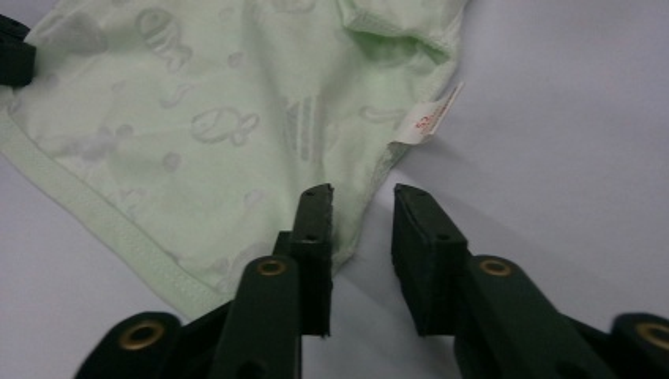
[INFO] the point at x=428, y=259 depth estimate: 6.7 centimetres.
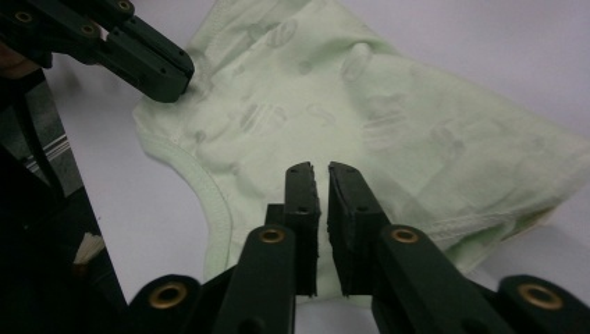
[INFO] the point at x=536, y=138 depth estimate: 9.3 centimetres.
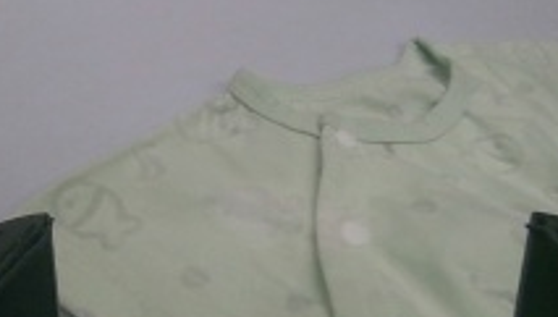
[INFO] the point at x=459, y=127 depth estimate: 24.9 centimetres.
